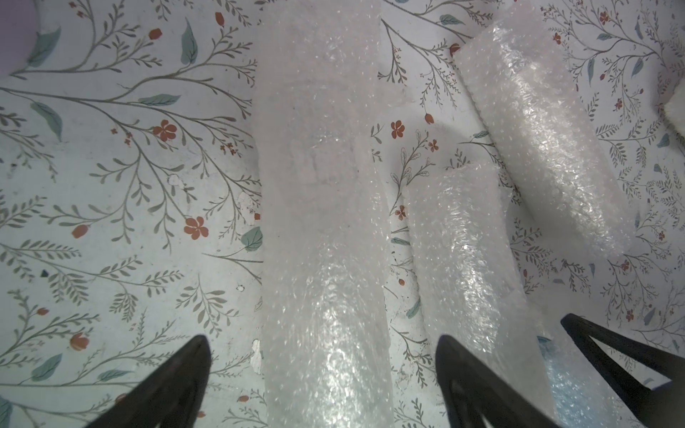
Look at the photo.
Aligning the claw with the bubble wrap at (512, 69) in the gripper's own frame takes 17.1 centimeters right and 9.9 centimeters up.
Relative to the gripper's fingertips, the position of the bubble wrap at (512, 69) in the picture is higher.
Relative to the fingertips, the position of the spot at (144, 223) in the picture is higher.
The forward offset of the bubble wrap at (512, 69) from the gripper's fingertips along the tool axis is 18.7 centimeters.
